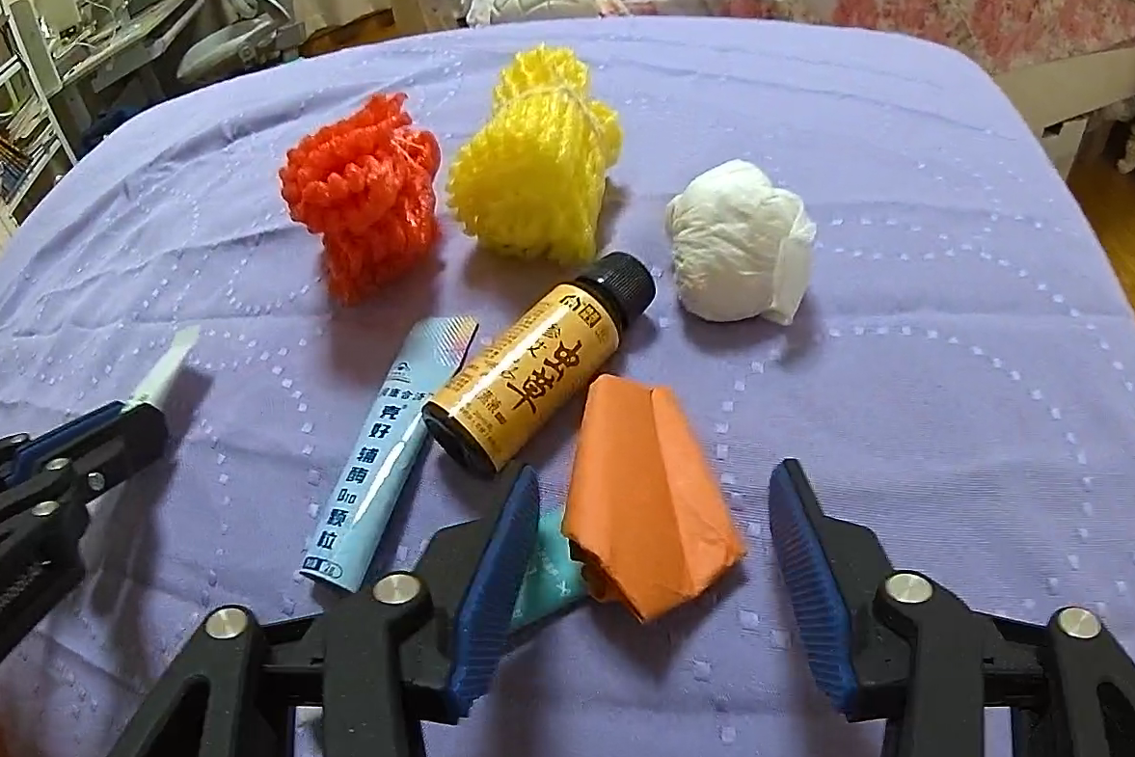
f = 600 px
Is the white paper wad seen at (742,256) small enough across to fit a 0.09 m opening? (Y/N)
Y.
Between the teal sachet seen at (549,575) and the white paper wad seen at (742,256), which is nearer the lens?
teal sachet
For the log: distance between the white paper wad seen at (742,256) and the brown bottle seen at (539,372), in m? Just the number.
0.060
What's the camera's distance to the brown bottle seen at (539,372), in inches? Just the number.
5.5
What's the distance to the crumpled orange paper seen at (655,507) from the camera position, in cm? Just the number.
11.8
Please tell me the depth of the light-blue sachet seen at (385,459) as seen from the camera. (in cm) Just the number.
13.4
